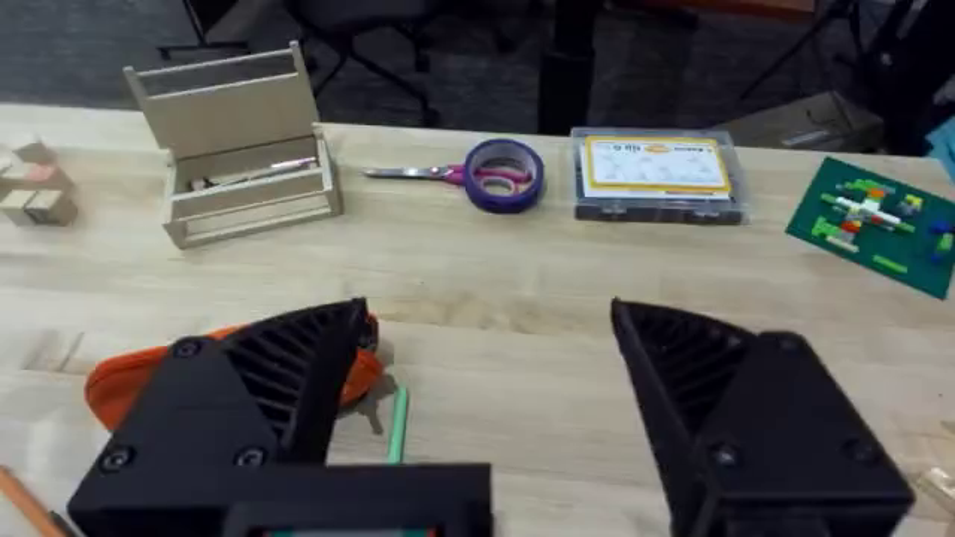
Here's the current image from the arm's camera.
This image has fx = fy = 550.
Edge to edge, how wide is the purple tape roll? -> Roughly 0.096 m.
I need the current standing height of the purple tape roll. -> I'd say 0.036 m.
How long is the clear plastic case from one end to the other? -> It comes to about 0.192 m.
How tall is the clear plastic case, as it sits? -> I'd say 0.033 m.
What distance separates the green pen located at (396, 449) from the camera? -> Looks like 0.463 m.
